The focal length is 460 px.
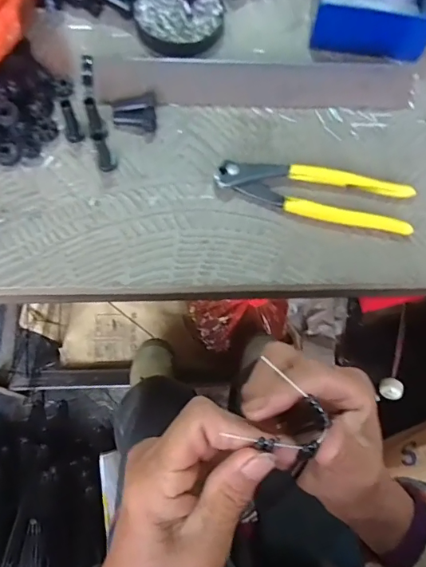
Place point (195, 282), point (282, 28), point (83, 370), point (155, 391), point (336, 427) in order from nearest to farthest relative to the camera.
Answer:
point (336, 427)
point (195, 282)
point (282, 28)
point (155, 391)
point (83, 370)

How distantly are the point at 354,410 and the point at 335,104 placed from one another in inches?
11.97

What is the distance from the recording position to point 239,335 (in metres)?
1.036

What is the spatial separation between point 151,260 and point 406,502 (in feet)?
0.809

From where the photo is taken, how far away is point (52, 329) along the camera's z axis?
1.116 m

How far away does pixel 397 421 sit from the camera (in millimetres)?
1287

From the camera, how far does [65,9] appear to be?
1.537 feet

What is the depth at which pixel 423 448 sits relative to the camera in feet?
2.499

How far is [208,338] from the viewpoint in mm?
1037

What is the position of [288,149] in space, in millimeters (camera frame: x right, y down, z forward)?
(67, -118, 422)

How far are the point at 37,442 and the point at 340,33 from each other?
0.914 m

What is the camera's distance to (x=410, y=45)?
1.485 ft

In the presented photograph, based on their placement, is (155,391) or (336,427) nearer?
(336,427)

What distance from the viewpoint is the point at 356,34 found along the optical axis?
0.452 meters

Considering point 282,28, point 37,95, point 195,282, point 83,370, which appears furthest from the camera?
point 83,370

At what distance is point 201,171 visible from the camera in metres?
0.407

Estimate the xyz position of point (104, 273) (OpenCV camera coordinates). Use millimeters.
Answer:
(-85, -8, 367)

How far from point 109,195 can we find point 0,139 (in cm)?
10.1

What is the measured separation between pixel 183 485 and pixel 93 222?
0.799 feet

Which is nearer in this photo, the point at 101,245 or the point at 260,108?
the point at 101,245

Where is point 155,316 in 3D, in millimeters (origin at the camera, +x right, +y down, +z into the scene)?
(-134, 79, 1070)

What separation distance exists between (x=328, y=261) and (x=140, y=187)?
0.168 m

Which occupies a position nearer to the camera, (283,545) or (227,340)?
(283,545)
